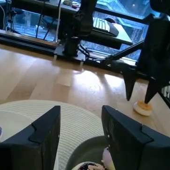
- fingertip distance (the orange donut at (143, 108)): 0.353 metres.
